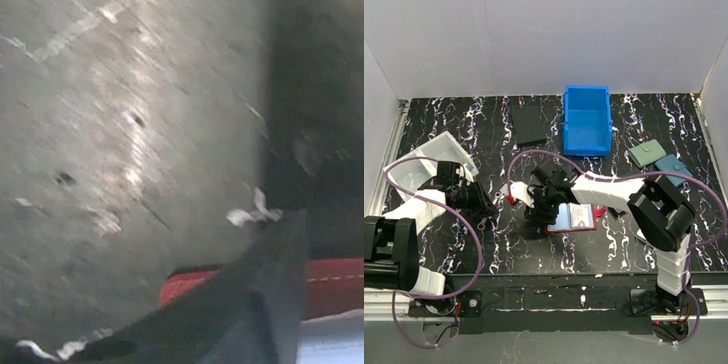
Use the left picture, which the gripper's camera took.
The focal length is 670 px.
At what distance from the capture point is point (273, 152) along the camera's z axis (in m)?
0.148

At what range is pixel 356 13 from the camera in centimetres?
13.4

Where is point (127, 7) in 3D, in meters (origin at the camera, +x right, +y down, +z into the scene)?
(-0.010, -0.036, 0.142)

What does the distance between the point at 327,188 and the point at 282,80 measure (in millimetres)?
27

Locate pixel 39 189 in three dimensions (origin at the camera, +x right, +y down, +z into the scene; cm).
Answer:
(-2.9, 0.1, 16.0)

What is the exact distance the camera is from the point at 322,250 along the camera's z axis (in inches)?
6.05

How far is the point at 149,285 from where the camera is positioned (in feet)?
0.537

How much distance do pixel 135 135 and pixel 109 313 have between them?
44mm

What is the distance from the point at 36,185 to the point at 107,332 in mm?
39

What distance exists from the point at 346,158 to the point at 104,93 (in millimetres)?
53

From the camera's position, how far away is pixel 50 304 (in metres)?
0.169

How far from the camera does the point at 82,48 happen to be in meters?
0.147

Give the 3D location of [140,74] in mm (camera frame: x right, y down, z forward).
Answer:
(-8, -22, 147)

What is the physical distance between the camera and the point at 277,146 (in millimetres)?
147

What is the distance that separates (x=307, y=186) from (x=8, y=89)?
6.5 centimetres

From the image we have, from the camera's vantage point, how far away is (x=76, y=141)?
6.08 inches

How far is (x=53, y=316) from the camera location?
17.0cm
